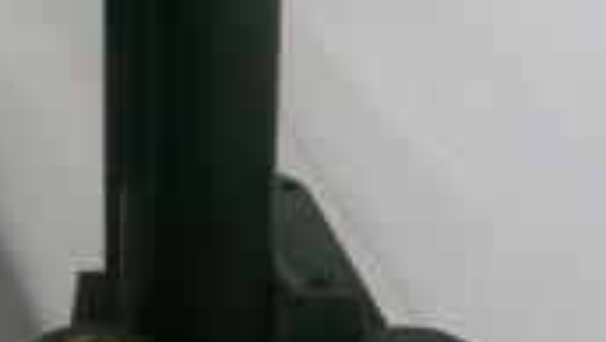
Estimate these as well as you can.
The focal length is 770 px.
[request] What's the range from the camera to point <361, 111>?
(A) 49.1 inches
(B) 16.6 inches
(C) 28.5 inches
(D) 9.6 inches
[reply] (D)
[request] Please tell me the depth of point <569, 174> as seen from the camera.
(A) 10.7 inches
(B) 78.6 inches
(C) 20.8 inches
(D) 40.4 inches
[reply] (A)
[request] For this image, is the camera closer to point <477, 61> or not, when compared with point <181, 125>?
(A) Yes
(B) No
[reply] (B)
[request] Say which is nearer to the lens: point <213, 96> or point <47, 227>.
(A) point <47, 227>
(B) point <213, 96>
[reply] (B)
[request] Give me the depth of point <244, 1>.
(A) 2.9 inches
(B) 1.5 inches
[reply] (A)
